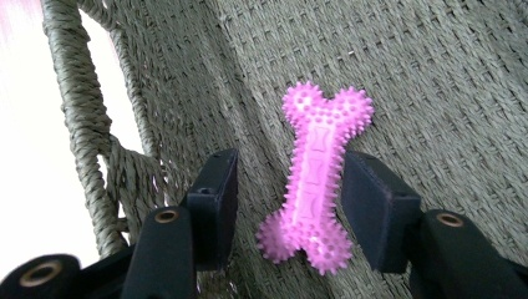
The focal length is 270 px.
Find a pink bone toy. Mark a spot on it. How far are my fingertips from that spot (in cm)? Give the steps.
Where the fingertips would meet: at (284, 165), depth ≈ 11.2 cm
Pink bone toy: at (301, 227), depth ≈ 16.1 cm
Forward = object depth − fingertip depth = 16.1 − 11.2 = 4.9 cm
Right of the fingertips ≈ 1.4 cm
Down from the fingertips ≈ 4.0 cm
Straight-line distance = √(forward² + right² + down²) = √(4.9² + 1.4² + 4.0²) = 6.5 cm
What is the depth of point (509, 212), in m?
0.17
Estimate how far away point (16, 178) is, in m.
0.24
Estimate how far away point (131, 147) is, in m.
0.23
